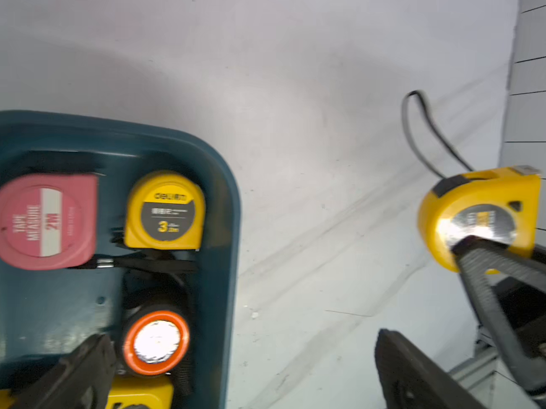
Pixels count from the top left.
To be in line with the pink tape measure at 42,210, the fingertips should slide 12 cm to the left.
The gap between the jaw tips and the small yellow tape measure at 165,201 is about 12 cm.
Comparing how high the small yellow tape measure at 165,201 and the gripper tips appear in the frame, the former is higher.
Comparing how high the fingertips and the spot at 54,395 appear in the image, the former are higher.
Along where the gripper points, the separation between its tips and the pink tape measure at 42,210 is 8 cm.
